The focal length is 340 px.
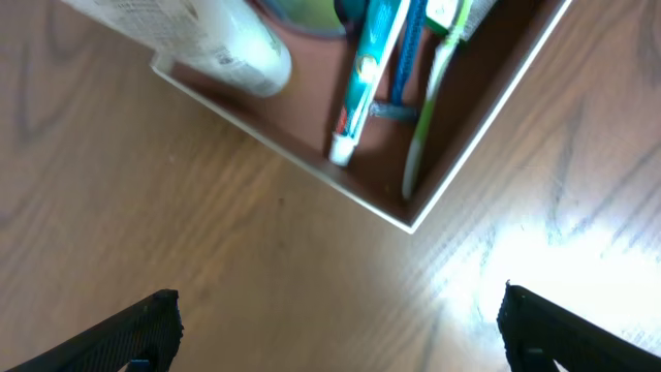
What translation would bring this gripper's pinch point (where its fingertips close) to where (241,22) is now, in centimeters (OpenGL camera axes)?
(-4.4, 11.5, -6.9)

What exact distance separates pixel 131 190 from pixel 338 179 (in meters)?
0.22

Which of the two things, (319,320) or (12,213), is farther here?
(12,213)

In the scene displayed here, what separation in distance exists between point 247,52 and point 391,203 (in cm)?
15.5

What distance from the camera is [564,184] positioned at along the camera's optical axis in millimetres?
257

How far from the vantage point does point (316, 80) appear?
278mm

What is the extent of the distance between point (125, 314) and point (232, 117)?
151 millimetres

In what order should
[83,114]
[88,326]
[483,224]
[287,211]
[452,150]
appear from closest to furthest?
1. [452,150]
2. [483,224]
3. [287,211]
4. [83,114]
5. [88,326]

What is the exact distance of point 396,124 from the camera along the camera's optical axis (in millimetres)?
269

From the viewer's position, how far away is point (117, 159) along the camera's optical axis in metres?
0.32

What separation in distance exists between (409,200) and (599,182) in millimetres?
144

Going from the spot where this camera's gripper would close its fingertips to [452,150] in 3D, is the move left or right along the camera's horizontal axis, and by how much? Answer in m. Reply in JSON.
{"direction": "right", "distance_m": 0.090}

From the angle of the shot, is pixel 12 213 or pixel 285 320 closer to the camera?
pixel 285 320

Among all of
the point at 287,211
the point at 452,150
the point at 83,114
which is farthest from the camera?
the point at 83,114

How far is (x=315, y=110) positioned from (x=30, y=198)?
0.31 meters

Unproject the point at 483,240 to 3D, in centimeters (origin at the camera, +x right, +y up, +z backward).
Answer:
(12.2, -4.3, -27.1)

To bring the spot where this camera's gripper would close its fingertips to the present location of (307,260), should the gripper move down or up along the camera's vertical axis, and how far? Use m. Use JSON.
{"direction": "down", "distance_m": 0.032}

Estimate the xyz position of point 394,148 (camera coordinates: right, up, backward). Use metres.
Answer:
(0.049, 0.031, -0.272)

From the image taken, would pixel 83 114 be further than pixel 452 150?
Yes

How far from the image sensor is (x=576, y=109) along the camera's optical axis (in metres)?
0.25

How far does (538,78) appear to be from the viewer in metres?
0.25

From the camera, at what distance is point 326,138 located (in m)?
0.28

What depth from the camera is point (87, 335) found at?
2.62 inches

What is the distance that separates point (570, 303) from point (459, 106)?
180mm

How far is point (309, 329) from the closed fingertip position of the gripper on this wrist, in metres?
0.23

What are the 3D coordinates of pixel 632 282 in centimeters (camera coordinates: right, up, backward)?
(23.1, -7.4, -25.6)

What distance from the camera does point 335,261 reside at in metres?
0.29
